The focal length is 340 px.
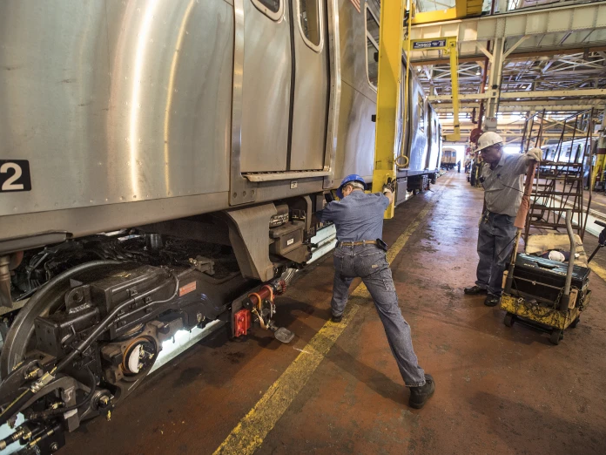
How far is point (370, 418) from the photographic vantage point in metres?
2.30

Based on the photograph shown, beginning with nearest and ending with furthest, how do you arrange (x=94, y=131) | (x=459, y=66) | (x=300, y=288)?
1. (x=94, y=131)
2. (x=300, y=288)
3. (x=459, y=66)

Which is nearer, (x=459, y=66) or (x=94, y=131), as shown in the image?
(x=94, y=131)

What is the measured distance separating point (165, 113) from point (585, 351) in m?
4.01

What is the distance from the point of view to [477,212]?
10754mm

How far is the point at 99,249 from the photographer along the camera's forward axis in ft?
7.72

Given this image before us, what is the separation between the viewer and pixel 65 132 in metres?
1.17

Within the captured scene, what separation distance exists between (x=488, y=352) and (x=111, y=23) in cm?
359

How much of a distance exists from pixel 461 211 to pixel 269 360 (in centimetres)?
978

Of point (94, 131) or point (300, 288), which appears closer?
point (94, 131)

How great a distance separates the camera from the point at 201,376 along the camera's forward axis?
265 cm

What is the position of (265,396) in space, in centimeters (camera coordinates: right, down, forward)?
(-27, 123, 246)

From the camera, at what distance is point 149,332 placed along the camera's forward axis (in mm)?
1891

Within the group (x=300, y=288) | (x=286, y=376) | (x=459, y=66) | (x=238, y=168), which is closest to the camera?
(x=238, y=168)

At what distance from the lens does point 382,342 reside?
10.5 ft

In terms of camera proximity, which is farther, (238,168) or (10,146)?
(238,168)

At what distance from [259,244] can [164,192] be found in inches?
37.0

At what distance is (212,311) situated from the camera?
251 centimetres

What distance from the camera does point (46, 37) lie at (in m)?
1.08

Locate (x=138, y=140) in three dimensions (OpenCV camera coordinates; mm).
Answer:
(-694, -364, 1407)

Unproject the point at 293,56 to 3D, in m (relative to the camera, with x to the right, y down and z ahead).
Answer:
(-0.07, -1.28, 2.53)

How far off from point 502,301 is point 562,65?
22.4m

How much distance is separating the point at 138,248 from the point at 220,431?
1519mm
